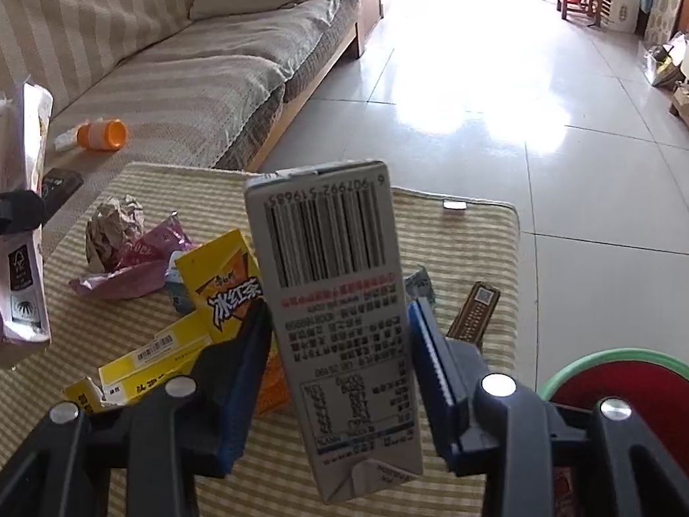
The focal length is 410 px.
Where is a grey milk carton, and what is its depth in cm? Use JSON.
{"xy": [342, 321], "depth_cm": 10.1}
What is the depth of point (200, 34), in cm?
126.0
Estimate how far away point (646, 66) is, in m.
1.68
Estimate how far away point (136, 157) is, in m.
0.68
